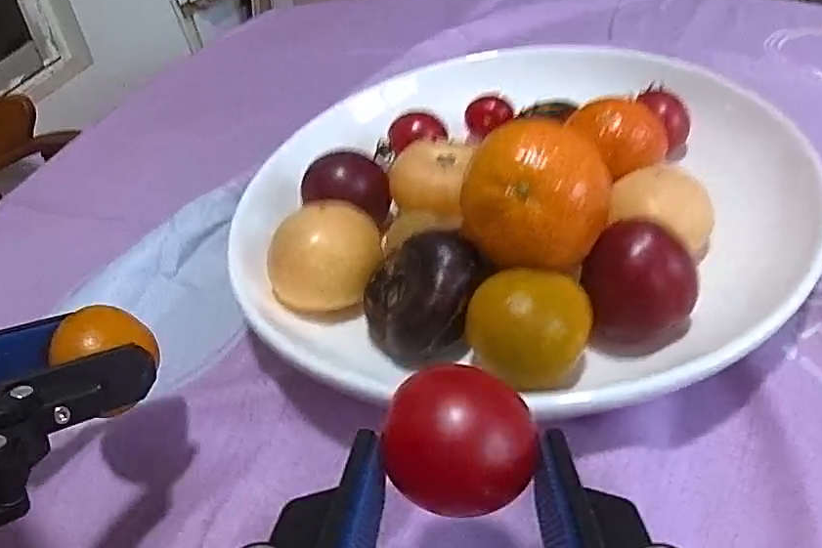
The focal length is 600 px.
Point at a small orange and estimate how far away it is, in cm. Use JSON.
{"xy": [534, 192], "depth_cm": 17.5}
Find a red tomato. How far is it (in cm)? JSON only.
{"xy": [457, 440], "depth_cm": 10.6}
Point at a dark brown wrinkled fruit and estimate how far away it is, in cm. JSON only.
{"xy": [419, 289], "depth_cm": 20.0}
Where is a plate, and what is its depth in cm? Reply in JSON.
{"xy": [767, 179], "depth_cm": 23.7}
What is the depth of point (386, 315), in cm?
20.8
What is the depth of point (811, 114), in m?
0.309
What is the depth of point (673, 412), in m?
0.187
